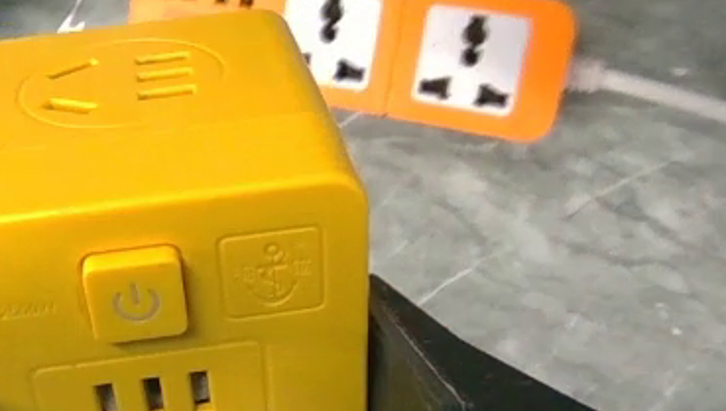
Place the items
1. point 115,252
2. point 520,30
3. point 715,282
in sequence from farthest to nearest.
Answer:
point 715,282 → point 520,30 → point 115,252

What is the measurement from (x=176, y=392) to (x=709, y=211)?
0.876ft

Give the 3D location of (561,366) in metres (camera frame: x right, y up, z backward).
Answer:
(0.075, -0.063, -0.356)

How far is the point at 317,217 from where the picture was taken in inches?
3.94

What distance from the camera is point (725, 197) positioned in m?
0.33

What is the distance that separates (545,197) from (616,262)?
0.04 meters

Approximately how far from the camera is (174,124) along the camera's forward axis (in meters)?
0.11

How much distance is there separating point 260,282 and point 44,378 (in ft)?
0.10

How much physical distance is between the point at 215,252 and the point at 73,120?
29mm

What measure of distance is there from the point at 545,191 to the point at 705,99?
0.06 meters

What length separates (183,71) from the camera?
121 mm

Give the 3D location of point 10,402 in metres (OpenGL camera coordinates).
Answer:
(-0.045, -0.025, -0.104)

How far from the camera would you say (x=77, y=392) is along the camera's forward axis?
0.346 ft

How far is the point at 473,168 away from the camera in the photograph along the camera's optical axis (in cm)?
34.2

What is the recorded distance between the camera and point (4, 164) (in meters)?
0.10

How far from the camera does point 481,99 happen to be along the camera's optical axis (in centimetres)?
30.4

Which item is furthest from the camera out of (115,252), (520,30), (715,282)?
(715,282)

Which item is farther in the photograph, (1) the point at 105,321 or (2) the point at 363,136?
(2) the point at 363,136

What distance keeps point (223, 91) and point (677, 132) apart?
247mm

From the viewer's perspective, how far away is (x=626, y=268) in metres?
0.34

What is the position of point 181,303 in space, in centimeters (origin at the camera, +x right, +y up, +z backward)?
(-2.2, -1.2, -10.0)

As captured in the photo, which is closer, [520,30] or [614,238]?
[520,30]

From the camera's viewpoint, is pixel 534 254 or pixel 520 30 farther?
pixel 534 254
